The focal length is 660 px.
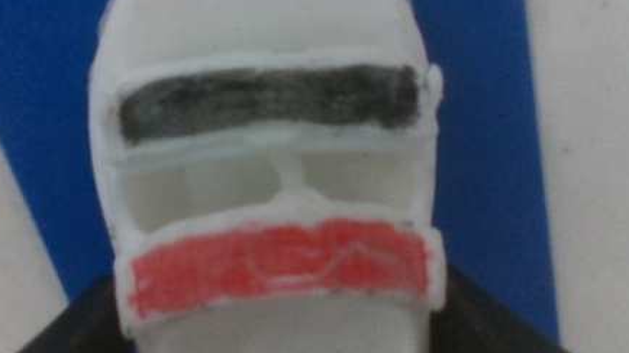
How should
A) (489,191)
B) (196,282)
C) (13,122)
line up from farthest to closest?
(489,191), (13,122), (196,282)

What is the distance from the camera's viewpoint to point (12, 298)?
14.0 centimetres

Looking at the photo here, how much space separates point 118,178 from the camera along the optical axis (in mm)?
95

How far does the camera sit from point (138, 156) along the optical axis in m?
0.094

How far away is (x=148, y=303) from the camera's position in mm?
93

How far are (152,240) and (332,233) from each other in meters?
0.026

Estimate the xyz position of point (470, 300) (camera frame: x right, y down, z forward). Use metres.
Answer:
(0.024, 0.019, 0.105)

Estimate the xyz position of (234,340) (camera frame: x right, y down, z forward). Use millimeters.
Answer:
(-12, 24, 95)

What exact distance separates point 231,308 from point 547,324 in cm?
10.5

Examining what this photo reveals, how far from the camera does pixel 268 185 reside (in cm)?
9.6

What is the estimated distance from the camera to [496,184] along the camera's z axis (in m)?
0.151

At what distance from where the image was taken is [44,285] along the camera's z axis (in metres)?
0.141

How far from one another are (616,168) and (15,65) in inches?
5.21

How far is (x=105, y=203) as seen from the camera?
12.8cm

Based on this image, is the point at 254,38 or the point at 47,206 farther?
the point at 47,206

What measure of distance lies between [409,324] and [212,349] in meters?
0.030

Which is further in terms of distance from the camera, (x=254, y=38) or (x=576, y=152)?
(x=576, y=152)

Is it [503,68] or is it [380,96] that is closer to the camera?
[380,96]

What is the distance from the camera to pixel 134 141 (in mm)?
94

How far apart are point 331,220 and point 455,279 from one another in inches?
1.22

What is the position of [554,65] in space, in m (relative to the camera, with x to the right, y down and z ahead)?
(0.050, -0.024, 0.144)

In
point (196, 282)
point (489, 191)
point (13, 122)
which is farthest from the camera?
point (489, 191)
